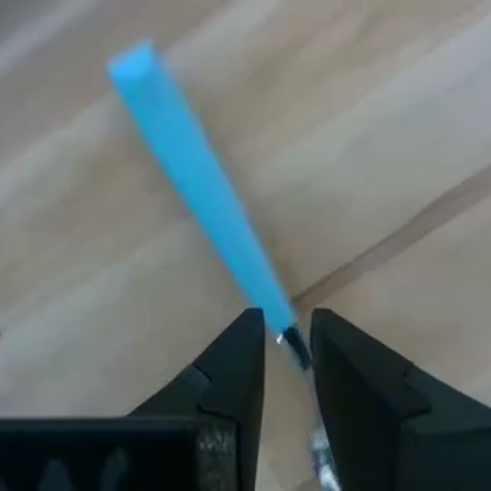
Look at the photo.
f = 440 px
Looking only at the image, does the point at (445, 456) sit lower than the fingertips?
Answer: yes
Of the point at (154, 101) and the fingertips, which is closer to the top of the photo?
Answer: the point at (154, 101)
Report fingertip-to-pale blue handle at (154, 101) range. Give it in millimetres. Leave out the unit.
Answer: 76
